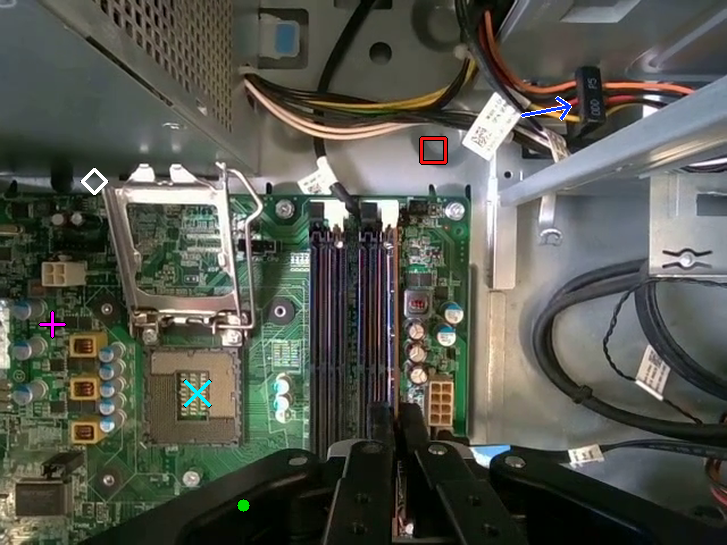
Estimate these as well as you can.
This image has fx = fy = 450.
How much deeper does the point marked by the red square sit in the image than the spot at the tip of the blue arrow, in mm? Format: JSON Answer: {"answer_mm": 31}
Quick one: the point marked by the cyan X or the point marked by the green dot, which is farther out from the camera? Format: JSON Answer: {"answer": "point marked by the cyan X"}
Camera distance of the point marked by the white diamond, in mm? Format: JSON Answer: {"answer_mm": 198}
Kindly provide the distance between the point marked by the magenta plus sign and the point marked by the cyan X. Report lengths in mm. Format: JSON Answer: {"answer_mm": 69}
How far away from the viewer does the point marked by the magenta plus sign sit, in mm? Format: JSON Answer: {"answer_mm": 190}
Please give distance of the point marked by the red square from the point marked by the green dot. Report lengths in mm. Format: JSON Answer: {"answer_mm": 160}
